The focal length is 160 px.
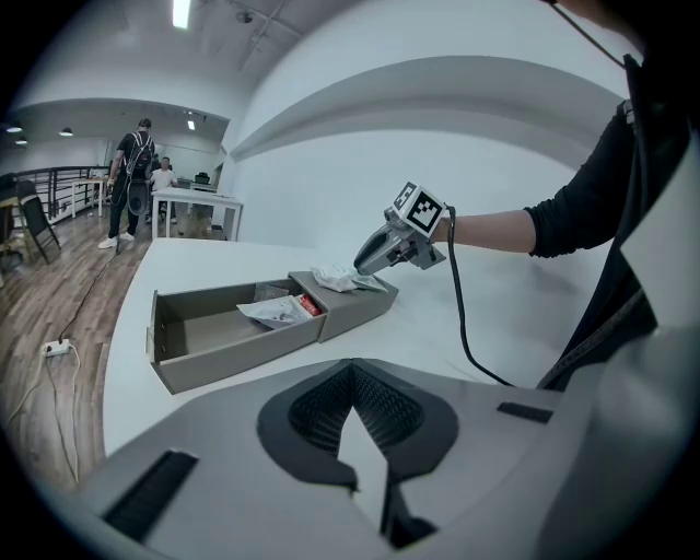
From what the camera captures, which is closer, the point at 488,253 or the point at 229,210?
the point at 488,253

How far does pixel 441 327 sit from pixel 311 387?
46.8 centimetres

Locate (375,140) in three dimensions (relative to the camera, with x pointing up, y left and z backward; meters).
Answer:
(0.553, -0.099, -0.540)

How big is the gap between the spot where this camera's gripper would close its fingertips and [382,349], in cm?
19.1

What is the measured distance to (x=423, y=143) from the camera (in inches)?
16.81

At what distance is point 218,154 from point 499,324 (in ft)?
19.217

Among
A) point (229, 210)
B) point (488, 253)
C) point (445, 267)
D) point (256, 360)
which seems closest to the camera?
point (256, 360)

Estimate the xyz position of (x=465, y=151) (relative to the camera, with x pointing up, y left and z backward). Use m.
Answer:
(0.373, -0.334, -0.352)

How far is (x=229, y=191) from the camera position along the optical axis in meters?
2.222

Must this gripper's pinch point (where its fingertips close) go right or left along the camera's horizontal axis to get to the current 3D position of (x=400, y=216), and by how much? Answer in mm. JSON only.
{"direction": "right", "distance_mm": 74}

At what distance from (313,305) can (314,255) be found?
1.412 ft

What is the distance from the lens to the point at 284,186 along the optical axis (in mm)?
993

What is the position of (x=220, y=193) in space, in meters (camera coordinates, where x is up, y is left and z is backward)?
(1.630, 2.452, -2.432)

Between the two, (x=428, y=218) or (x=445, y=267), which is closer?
(x=428, y=218)

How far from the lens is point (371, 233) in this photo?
58.0 cm

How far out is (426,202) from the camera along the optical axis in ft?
0.795

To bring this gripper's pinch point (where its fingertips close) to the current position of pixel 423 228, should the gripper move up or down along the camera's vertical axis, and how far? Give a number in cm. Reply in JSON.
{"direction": "up", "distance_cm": 14.0}

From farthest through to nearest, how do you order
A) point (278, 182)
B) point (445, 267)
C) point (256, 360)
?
point (278, 182), point (445, 267), point (256, 360)

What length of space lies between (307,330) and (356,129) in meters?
0.844

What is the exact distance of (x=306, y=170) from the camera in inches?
32.62

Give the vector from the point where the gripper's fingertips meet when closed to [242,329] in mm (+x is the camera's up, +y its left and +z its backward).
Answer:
(-18, 161, -94)

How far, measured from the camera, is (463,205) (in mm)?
380

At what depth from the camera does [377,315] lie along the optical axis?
14.81 inches

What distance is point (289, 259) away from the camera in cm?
52.3

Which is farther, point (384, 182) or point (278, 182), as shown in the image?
point (278, 182)

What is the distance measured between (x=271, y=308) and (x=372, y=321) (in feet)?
0.711

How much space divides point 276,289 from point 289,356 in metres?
0.111
